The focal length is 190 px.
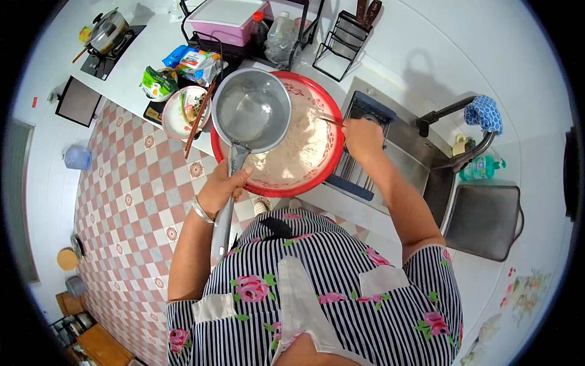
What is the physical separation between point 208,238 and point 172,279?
128 millimetres

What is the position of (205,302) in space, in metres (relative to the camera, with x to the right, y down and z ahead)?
(-0.123, 0.183, 0.196)

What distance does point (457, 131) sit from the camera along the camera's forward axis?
64.2 cm

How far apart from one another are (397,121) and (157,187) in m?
1.77

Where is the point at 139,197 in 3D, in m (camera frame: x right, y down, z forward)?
(-1.393, 0.220, 1.269)

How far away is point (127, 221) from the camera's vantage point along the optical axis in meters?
1.25

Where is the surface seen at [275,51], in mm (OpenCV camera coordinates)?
(-59, -395, 517)

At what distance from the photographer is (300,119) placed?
22.14 inches

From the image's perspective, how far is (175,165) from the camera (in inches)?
52.49

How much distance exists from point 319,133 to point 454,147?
0.73m

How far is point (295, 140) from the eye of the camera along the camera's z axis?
567mm

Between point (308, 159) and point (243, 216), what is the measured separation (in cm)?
92.2

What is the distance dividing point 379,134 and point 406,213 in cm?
16.9

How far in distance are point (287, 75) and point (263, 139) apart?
0.22 m

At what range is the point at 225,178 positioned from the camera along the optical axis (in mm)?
309

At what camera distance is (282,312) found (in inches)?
7.20

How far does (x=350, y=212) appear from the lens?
59.6cm

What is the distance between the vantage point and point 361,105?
2.260ft
